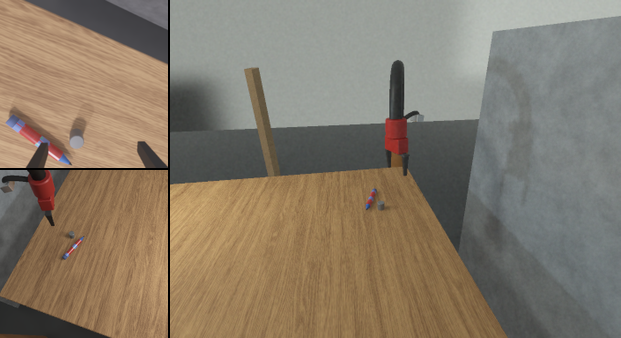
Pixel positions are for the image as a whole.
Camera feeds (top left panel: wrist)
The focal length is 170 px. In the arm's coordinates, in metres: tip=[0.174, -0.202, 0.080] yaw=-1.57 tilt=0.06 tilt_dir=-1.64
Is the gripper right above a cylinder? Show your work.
Cylinder: at (76, 138)
Where the gripper would land: (82, 103)
Offset right in the image ≈ -0.013 m
Offset up in the image ≈ -0.048 m
Image right, in the arm's axes = (cos(yaw), sin(yaw)) = (cos(-1.57), sin(-1.57)) = (0.001, -1.000)
Image up, in the arm's axes = (-sin(yaw), cos(yaw)) = (1.000, 0.001)
Move = offset right × image right + offset up × image up = -0.013 × (0.001, -1.000) + (-0.048) × (1.000, 0.001) = (-0.048, 0.013) m
Goal = tip + move = (0.174, -0.202) + (-0.048, 0.013) = (0.126, -0.189) m
Length of the move = √((-0.048)² + 0.013²) = 0.050 m
Lined up (within 0.02 m)? 0.050 ≥ 0.02, so no
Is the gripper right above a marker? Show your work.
Marker: at (36, 138)
Where the gripper would land: (82, 103)
Offset right in the image ≈ -0.076 m
Offset up in the image ≈ -0.049 m
Image right, in the arm's axes = (cos(yaw), sin(yaw)) = (cos(-1.57), sin(-1.57)) = (0.001, -1.000)
Image up, in the arm's axes = (-sin(yaw), cos(yaw)) = (1.000, 0.001)
Move = offset right × image right + offset up × image up = -0.076 × (0.001, -1.000) + (-0.049) × (1.000, 0.001) = (-0.049, 0.076) m
Goal = tip + move = (0.174, -0.202) + (-0.049, 0.076) = (0.125, -0.126) m
Length of the move = √((-0.049)² + 0.076²) = 0.090 m
Lined up (within 0.02 m)? 0.090 ≥ 0.02, so no
